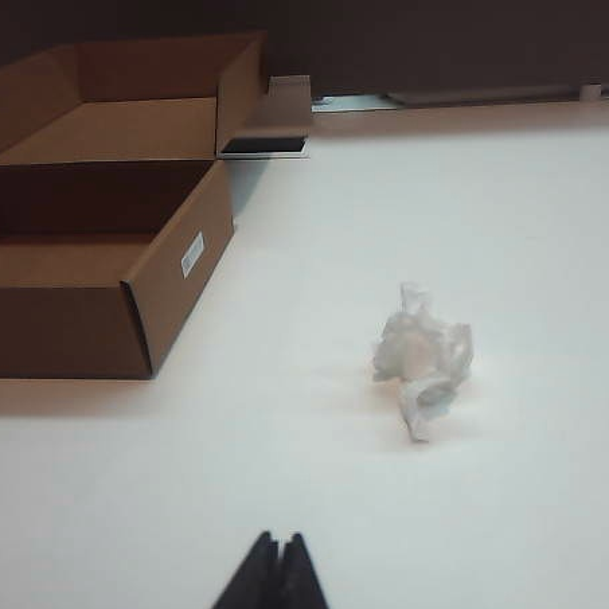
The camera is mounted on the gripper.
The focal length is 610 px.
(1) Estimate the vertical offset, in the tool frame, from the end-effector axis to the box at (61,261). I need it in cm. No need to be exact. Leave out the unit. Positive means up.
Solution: -12
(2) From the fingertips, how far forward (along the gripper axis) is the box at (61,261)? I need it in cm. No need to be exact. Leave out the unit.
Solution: 35
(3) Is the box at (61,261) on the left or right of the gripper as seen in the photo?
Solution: left
